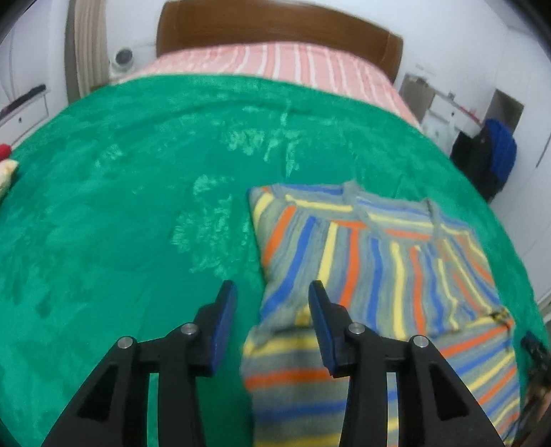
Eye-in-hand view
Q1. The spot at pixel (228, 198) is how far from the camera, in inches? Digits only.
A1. 9.5

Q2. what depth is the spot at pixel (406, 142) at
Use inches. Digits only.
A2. 21.5

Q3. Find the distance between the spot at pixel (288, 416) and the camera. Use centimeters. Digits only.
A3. 10.4

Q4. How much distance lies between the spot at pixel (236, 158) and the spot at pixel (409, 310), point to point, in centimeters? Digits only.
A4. 28.2

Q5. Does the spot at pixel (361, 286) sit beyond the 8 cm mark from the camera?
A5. Yes.

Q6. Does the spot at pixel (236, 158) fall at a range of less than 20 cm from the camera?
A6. No.

